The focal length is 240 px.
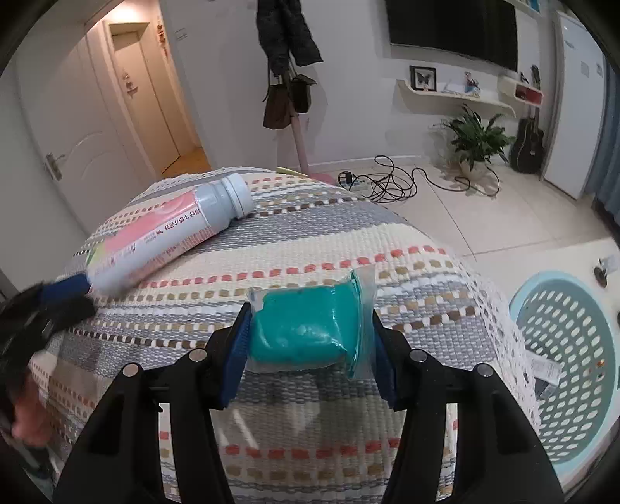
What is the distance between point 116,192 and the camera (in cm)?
135.9

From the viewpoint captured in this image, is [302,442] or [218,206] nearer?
[302,442]

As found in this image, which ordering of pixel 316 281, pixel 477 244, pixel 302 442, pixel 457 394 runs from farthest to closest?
1. pixel 477 244
2. pixel 316 281
3. pixel 302 442
4. pixel 457 394

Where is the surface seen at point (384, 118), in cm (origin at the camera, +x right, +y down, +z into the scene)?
(49.8, -88.7, 135.7)

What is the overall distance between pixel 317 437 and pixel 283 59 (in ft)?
3.802

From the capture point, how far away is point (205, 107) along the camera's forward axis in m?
1.266

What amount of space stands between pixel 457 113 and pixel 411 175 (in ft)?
2.068

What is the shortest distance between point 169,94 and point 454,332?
10.838 feet

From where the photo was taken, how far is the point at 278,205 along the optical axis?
219mm

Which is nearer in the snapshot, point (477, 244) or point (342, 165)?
point (477, 244)

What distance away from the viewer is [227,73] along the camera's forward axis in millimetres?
1108

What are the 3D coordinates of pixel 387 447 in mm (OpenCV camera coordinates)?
(41, 102, 88)

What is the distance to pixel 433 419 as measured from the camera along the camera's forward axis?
4.6cm

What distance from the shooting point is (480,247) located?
1010mm

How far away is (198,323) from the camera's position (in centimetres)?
15.0

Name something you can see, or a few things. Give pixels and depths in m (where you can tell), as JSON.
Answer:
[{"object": "pale blue basket", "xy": [562, 349]}, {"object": "teal packet", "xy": [305, 329], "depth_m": 0.095}, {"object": "woven cloth", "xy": [310, 232], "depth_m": 0.191}]

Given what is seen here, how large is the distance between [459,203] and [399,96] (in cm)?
78.8

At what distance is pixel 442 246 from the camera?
16.9cm
